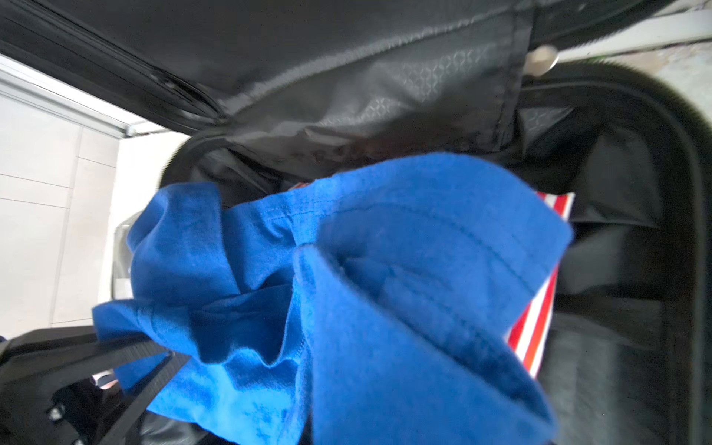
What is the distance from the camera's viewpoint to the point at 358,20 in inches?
5.57

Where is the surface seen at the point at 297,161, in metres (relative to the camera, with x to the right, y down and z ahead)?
(-0.045, -0.070, 0.243)

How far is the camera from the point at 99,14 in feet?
0.544

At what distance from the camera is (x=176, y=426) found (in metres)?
0.246

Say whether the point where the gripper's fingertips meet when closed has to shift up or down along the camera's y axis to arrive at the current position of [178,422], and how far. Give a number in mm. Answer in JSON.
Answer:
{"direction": "down", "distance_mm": 119}

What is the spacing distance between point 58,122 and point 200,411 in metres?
0.645

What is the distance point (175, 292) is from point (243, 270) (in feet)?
0.142

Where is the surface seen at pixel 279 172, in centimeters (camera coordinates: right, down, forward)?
(-7.2, -6.9, 27.8)

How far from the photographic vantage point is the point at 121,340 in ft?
0.508

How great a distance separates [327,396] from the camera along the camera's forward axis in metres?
0.076

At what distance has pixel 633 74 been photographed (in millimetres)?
111

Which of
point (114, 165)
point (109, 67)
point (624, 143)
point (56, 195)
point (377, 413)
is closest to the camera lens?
point (377, 413)

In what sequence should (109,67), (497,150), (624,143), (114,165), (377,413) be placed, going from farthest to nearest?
(114,165) > (109,67) > (497,150) > (624,143) > (377,413)

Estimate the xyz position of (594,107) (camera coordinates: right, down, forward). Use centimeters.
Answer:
(12.7, -6.2, 12.7)

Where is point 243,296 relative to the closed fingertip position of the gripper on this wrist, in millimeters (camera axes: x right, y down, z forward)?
(-64, -15, 69)

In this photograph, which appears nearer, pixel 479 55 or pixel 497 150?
pixel 479 55

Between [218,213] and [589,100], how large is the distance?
0.217 m

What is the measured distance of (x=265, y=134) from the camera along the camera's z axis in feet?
0.694

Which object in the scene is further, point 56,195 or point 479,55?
point 56,195

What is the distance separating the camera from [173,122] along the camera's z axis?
10.20 inches

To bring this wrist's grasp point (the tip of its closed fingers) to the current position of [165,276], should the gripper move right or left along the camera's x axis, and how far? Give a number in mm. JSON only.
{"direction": "left", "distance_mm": 113}

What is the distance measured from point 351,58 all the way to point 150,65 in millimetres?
175

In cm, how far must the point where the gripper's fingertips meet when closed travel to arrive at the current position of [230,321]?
9.4

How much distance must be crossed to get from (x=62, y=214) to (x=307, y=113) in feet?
2.090

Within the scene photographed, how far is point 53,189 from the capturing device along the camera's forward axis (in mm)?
496

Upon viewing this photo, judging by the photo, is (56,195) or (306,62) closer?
(306,62)

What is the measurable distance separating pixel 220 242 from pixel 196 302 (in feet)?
0.130
